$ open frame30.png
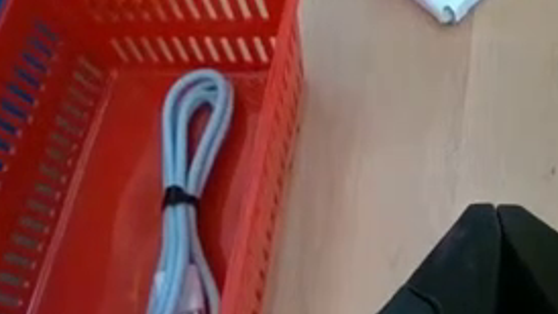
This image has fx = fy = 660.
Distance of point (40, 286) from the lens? Depth: 259 mm.
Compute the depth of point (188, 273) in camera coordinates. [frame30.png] 229 mm, roughly.
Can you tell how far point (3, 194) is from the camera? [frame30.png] I'd say 254 mm.
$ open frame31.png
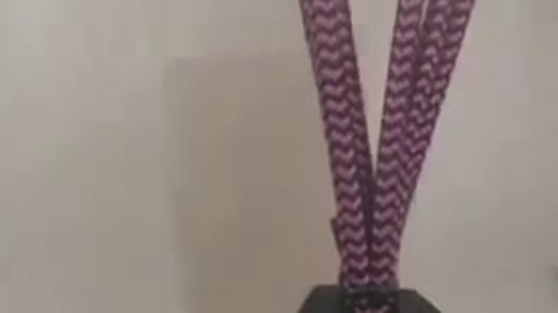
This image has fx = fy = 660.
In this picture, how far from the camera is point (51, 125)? About 166 mm from the camera.
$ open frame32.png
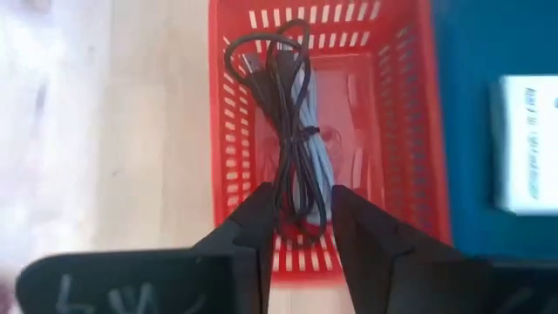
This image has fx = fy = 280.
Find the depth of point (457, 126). About 201 mm from the camera.
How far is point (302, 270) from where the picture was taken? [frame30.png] Point (302, 270) sits about 234 mm away.
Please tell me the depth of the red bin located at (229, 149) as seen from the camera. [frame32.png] 158 mm.
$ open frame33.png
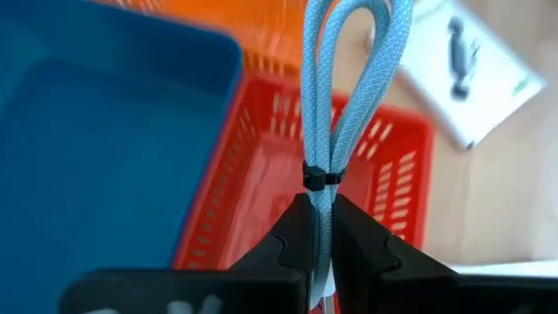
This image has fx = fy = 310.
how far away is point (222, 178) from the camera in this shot I'd say 165 mm.
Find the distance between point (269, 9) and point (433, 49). roughly 133 mm
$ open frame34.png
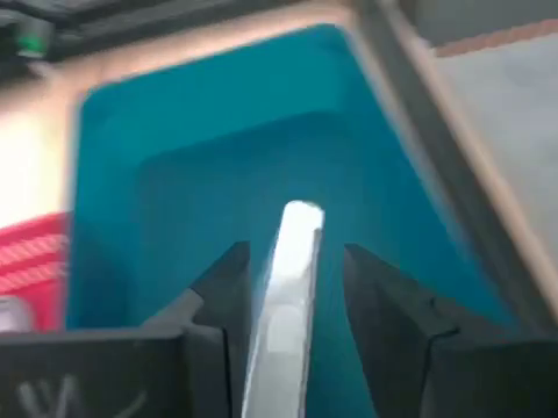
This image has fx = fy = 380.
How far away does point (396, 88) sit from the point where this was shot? 308 mm or so.
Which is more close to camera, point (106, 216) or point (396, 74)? Point (106, 216), by the look of it.
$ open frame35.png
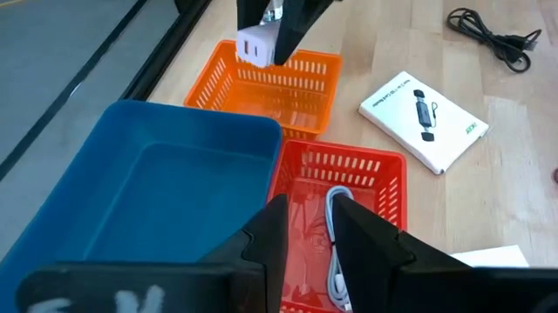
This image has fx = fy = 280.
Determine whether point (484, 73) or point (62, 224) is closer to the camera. Point (62, 224) is closest.
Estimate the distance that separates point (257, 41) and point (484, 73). Best guess: 341 mm.
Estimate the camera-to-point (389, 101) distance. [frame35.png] Depth: 330 mm.
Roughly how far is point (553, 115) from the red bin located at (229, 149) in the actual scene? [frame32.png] About 196 mm apart.
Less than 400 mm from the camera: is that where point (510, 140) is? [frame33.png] yes
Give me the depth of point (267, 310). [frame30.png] Looks like 231 mm.
